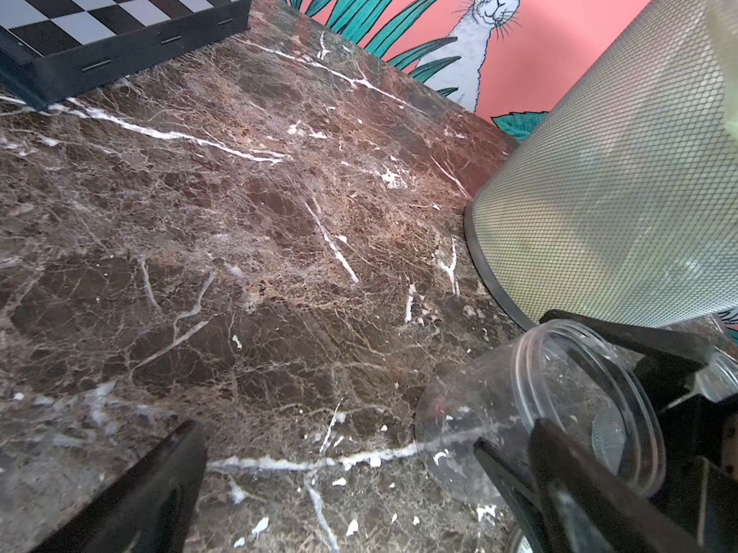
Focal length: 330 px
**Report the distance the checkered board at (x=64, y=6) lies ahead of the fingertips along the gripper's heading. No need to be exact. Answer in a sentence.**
It's 23 cm.

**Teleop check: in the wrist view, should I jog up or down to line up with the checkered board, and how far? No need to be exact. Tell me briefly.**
13 cm up in the wrist view.

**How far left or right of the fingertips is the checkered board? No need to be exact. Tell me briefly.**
Something like 22 cm to the left.

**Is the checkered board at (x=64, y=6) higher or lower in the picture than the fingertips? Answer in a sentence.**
The checkered board at (x=64, y=6) is higher in the picture.

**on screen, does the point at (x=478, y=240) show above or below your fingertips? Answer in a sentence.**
In the image, the point at (x=478, y=240) is above the fingertips.

